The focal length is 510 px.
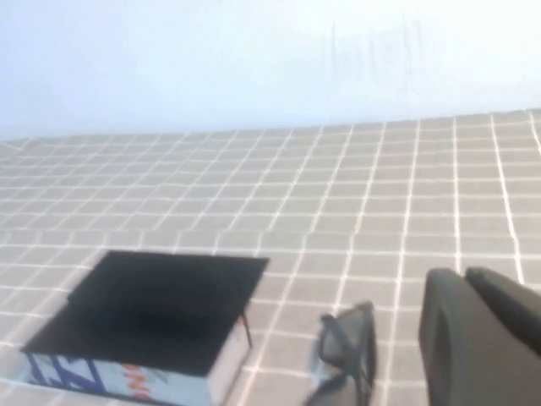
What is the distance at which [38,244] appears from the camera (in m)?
0.586

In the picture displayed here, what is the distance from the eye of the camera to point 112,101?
843 mm

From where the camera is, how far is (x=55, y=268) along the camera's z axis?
534 millimetres

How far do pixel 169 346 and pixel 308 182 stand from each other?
0.983 ft

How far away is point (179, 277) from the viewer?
0.422 m

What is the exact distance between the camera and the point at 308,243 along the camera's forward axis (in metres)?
0.487

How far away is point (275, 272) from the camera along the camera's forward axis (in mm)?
456

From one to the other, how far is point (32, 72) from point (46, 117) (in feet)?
0.261

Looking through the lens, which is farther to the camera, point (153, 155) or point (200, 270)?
point (153, 155)

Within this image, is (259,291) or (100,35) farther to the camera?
(100,35)

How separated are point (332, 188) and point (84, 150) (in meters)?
0.458

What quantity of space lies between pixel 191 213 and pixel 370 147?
24.6 centimetres

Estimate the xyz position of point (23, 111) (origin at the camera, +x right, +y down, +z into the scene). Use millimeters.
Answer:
(-429, -175, 919)

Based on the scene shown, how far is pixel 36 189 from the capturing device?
0.728 meters

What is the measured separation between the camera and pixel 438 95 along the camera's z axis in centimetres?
67.4

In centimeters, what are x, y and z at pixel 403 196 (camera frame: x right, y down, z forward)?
(14.7, -1.3, 53.3)

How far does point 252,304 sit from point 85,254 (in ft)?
0.726

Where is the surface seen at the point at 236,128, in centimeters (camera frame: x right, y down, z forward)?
(-4.2, -12.5, 79.4)

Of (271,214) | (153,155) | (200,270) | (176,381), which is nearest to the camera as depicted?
(176,381)

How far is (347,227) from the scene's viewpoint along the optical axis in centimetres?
49.9

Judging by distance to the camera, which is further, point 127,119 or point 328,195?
point 127,119

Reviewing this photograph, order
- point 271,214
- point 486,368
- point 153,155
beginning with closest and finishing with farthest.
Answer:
point 486,368 → point 271,214 → point 153,155

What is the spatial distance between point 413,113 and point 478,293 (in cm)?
63.4
